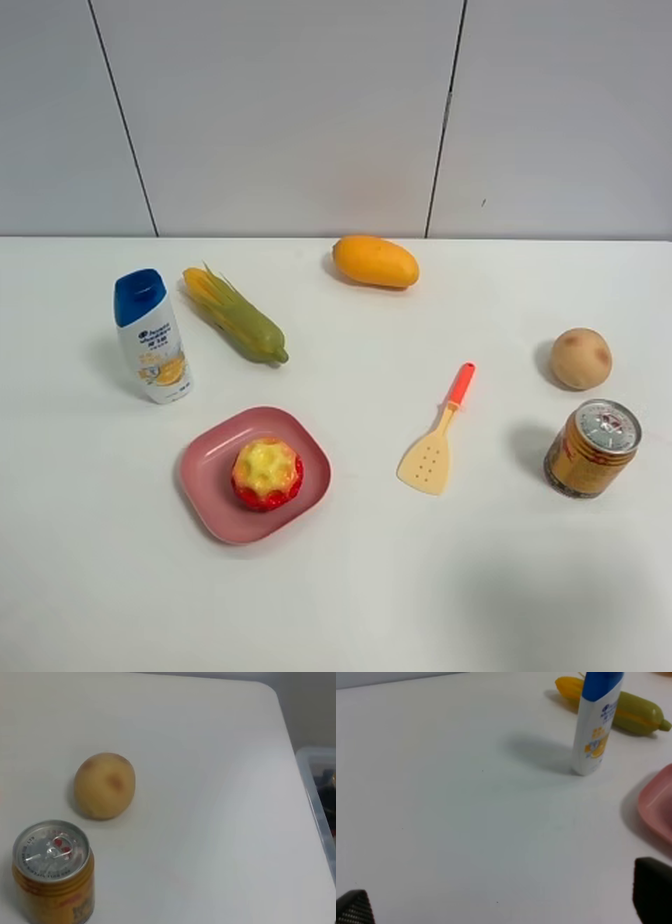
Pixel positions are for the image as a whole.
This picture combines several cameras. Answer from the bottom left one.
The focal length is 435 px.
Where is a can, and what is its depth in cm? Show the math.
Position in the image: (54, 874)
Opposite edges: (14, 876), (94, 876)
Span in pixels = 94 - 14 = 80 px
True span ≈ 6.2 cm
Depth = focal length × true span / span in pixels = 435 × 6.2 / 80 = 33.7 cm
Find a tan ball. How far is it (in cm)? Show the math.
Position in the image: (104, 786)
Opposite edges: (104, 753), (104, 819)
Span in pixels = 819 - 753 = 66 px
True span ≈ 7.0 cm
Depth = focal length × true span / span in pixels = 435 × 7.0 / 66 = 46.1 cm
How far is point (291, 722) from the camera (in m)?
0.699
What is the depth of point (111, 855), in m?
0.452
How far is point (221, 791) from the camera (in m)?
0.525
